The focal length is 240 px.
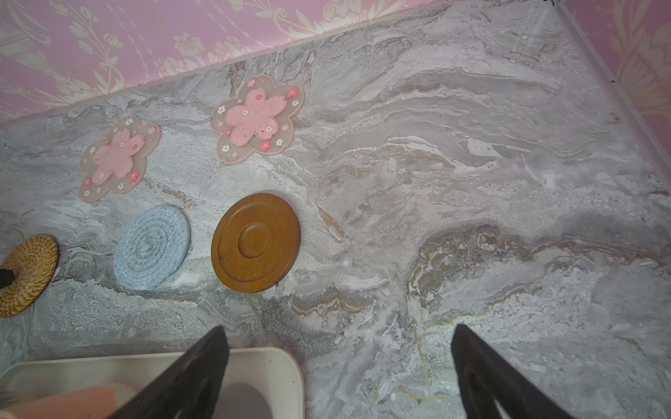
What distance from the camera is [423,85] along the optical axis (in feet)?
1.033

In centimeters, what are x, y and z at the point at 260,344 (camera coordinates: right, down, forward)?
(-7.9, 13.6, 24.3)

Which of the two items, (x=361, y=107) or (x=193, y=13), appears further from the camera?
(x=193, y=13)

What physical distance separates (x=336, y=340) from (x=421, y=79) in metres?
0.318

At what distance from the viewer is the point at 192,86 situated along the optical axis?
0.418 metres

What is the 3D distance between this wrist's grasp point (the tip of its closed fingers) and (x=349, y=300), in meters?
0.151

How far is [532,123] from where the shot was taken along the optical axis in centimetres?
26.5

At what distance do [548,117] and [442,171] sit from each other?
131mm

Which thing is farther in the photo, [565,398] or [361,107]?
[361,107]

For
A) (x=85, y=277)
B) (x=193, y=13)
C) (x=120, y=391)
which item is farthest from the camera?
(x=193, y=13)

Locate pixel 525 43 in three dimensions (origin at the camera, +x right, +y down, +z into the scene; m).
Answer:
(0.244, -0.196, 0.305)

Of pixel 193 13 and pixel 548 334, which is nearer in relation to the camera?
pixel 548 334

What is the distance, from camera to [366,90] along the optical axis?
332mm

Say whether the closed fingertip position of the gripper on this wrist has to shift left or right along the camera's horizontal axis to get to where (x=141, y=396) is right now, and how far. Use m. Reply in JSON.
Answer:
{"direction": "left", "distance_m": 0.051}

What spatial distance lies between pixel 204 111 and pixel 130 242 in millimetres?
213

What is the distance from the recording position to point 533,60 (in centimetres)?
29.3

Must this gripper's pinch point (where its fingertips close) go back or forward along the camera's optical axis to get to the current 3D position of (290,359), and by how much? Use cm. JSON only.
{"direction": "forward", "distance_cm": 12.5}

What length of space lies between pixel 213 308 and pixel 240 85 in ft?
1.062

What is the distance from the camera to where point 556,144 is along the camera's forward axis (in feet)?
0.827

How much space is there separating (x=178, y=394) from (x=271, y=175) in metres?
0.266

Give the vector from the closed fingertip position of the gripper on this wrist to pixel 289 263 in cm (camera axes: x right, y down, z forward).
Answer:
(-5.1, 1.0, 16.3)

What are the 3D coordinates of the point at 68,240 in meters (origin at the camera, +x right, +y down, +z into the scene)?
(-0.399, 0.050, 0.349)

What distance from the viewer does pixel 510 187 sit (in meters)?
0.246

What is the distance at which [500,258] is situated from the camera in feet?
0.736

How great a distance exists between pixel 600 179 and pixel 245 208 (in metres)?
0.379

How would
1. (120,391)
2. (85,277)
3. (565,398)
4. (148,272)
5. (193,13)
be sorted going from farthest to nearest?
(193,13)
(85,277)
(148,272)
(120,391)
(565,398)

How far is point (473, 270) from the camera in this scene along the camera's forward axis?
22.6 centimetres
